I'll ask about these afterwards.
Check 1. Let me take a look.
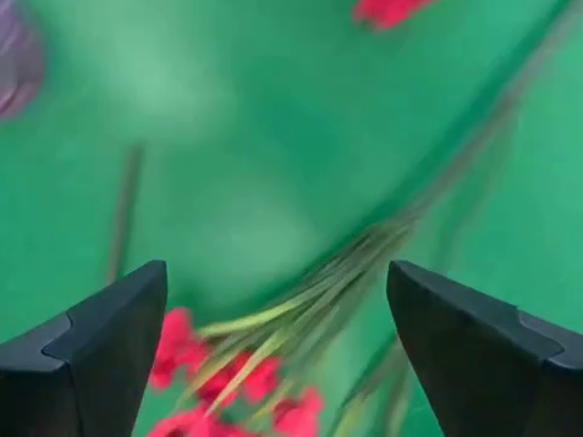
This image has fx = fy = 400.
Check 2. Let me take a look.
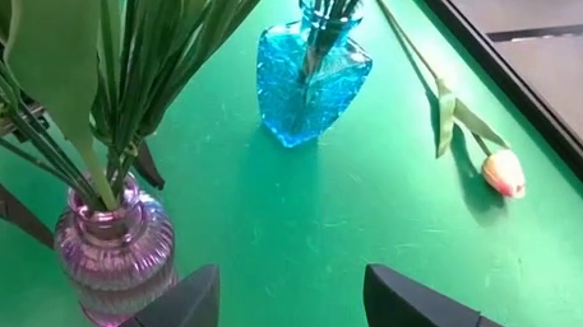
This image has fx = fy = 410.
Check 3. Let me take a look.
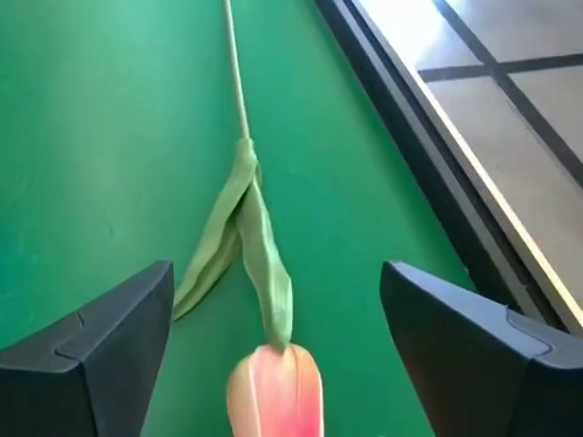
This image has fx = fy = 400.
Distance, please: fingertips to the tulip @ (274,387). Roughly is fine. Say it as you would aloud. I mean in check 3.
four centimetres
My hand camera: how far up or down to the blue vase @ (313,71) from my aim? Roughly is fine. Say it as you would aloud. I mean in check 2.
up by five centimetres
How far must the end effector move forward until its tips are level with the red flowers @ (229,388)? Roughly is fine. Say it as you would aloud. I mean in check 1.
eight centimetres
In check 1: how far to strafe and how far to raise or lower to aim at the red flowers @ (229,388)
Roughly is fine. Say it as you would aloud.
left by two centimetres, down by eleven centimetres
